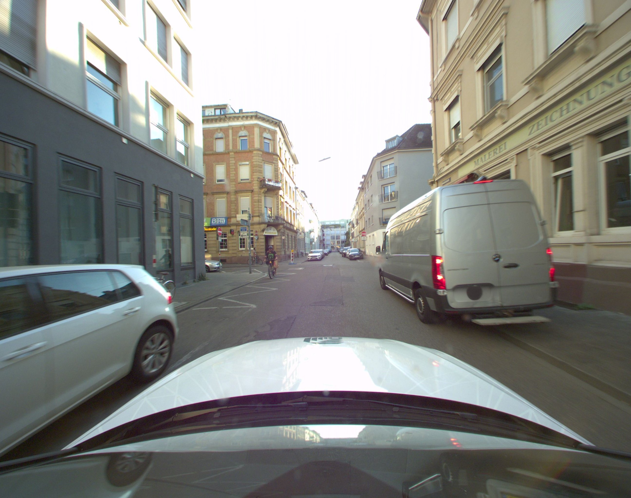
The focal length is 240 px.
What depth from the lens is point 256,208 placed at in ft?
86.8

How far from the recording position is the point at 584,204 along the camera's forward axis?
5.10m

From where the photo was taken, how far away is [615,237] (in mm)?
4547

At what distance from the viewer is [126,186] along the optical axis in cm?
853

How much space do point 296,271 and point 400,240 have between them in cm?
1022

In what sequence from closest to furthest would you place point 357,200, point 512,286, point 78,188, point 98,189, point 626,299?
point 512,286 < point 626,299 < point 78,188 < point 98,189 < point 357,200

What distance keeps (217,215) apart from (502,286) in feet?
91.2

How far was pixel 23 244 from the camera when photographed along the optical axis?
5.18 m

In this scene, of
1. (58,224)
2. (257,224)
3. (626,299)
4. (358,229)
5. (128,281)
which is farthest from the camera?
(358,229)

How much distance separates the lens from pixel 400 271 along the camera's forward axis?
6364mm

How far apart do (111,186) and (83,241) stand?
177 centimetres

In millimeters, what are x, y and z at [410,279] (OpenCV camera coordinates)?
(2067, 728, 5416)

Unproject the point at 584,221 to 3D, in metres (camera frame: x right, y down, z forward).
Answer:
(5.72, -0.55, 5.10)

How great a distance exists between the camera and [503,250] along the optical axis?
390 cm

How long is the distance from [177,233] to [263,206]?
17354 mm

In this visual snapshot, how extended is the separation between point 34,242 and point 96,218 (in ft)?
5.31

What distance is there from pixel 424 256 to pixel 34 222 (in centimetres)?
841

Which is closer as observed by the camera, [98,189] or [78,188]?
[78,188]

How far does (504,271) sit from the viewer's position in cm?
390

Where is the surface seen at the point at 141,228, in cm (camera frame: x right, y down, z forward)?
(-611, -65, 810)

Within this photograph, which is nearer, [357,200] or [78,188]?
[78,188]

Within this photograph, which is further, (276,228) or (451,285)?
(276,228)

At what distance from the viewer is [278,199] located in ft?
92.5
